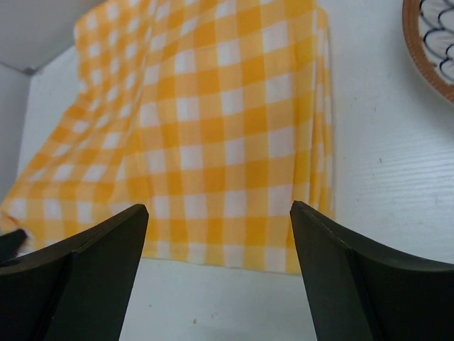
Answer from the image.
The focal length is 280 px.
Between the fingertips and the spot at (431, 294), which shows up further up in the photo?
The fingertips
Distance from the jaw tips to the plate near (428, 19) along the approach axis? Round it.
About 13 centimeters
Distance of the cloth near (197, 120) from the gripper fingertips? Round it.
About 18 centimeters
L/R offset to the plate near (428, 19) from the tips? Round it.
15 centimeters to the right
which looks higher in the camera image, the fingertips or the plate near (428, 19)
The plate near (428, 19)
